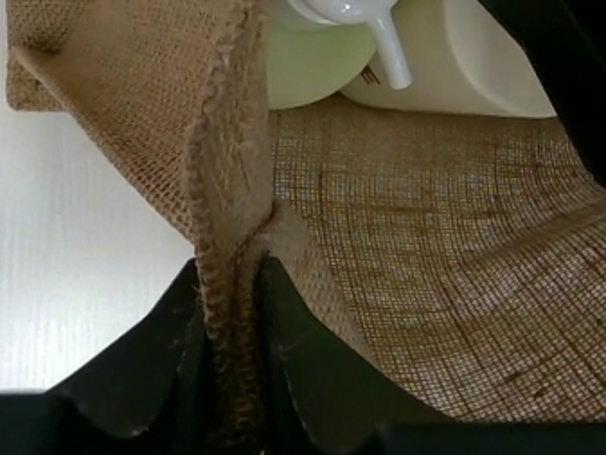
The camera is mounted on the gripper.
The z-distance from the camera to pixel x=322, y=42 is 0.204 metres.
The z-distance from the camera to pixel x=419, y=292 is 0.297 metres.
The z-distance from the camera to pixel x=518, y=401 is 0.249 metres.
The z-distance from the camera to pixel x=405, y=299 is 0.295 metres.
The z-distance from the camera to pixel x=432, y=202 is 0.321 metres.
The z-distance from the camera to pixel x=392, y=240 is 0.311 metres.
